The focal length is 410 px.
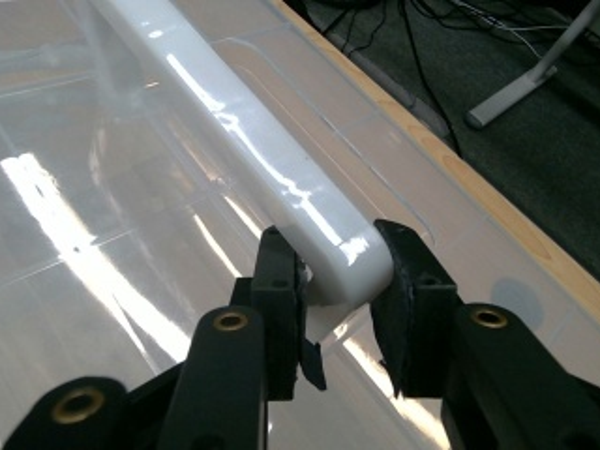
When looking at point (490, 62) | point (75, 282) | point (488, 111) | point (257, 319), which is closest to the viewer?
point (257, 319)

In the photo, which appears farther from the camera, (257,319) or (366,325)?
(366,325)

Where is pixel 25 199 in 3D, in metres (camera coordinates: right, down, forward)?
(-0.216, -0.020, 0.320)

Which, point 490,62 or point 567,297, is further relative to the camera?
point 490,62

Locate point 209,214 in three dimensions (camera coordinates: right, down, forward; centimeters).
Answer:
(-7.6, -0.9, 33.9)

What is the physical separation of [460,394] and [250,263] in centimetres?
26.4

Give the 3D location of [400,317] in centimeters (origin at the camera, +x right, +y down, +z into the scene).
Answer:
(2.0, 1.9, 8.1)

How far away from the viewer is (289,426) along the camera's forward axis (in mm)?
279

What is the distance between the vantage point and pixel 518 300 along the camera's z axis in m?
0.35

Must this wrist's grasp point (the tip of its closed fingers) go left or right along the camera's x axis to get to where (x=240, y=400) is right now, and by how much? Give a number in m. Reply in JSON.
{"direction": "left", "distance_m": 0.017}

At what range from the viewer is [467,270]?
14.02 inches

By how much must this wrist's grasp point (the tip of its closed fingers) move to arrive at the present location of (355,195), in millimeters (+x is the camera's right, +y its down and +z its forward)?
(41, -35, 259)

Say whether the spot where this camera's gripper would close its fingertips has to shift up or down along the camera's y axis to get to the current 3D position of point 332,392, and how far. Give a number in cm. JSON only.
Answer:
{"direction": "down", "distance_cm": 11.3}

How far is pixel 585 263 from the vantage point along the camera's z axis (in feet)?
3.85

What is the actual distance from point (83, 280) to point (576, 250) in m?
1.32

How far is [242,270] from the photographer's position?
12.66 inches

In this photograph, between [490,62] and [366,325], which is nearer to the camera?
[366,325]

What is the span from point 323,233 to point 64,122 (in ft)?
1.16

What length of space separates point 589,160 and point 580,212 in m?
0.23

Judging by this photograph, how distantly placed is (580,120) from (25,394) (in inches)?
68.41

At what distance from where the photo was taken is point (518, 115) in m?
1.41

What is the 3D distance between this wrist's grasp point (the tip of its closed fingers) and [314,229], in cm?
2.8

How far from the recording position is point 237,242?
0.33m

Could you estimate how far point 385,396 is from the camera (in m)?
0.30

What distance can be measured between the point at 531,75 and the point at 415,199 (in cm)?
137.9

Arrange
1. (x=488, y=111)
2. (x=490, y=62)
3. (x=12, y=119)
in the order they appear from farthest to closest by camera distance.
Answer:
(x=490, y=62) → (x=488, y=111) → (x=12, y=119)

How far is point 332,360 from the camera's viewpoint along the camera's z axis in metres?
0.30
